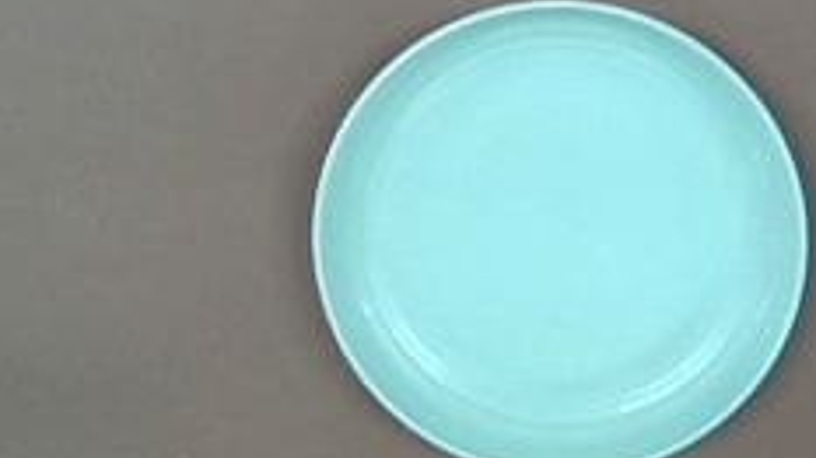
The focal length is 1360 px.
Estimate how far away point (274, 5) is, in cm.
54.8
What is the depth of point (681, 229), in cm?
56.0
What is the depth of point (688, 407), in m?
0.567
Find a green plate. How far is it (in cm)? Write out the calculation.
Pixel: (562, 204)
Opposite edges: (313, 239), (807, 239)
Size in the image = 807 − 313 = 494 px
Real size ≈ 19.8 cm
Depth = focal length × real size / size in the image = 1360 × 19.8 / 494 = 54.5 cm
